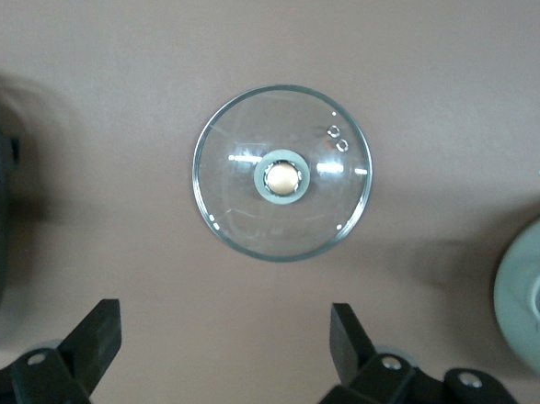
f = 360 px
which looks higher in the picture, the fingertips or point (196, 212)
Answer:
Point (196, 212)
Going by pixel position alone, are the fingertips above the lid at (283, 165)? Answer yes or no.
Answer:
No
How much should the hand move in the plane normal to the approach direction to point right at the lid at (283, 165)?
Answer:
Right by 53 millimetres, up by 65 millimetres
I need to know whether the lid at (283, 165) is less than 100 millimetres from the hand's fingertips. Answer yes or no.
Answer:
No
